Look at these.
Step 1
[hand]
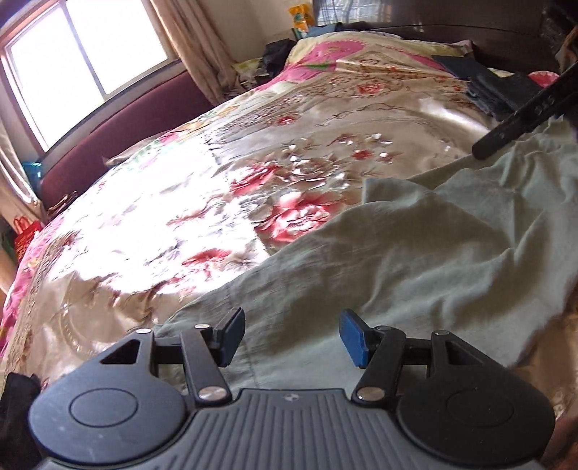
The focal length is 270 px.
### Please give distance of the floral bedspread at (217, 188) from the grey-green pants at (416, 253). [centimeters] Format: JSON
{"answer_cm": 35.3}

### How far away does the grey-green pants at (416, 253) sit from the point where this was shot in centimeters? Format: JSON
{"answer_cm": 20.4}

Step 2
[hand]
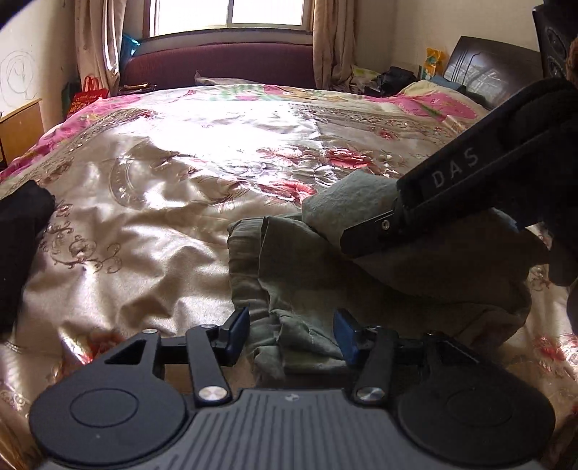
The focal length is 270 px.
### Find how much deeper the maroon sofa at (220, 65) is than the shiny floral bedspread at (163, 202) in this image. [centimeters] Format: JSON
{"answer_cm": 142.3}

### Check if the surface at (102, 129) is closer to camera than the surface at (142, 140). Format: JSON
{"answer": false}

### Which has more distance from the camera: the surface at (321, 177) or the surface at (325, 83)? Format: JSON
{"answer": "surface at (325, 83)"}

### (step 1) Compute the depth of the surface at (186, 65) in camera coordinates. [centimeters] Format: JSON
{"answer_cm": 163.1}

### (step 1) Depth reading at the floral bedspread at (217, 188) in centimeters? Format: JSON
{"answer_cm": 44.8}

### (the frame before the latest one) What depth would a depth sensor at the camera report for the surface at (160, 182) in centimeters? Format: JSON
{"answer_cm": 59.1}

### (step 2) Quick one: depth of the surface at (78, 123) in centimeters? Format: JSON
{"answer_cm": 65.9}

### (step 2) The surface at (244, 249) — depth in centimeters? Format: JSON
{"answer_cm": 18.0}

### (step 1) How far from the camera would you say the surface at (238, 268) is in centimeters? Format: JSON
{"answer_cm": 27.3}

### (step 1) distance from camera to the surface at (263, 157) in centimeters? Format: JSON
{"answer_cm": 48.3}

